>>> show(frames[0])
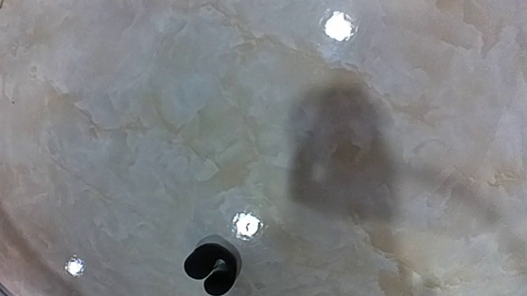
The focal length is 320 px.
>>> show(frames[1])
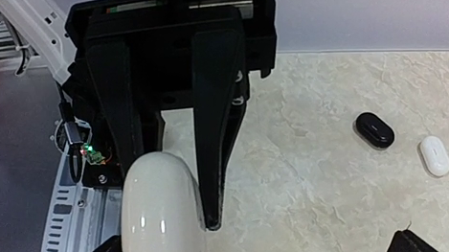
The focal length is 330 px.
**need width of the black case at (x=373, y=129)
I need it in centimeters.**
around 4.0 cm

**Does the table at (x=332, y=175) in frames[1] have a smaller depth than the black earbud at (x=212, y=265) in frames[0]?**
no

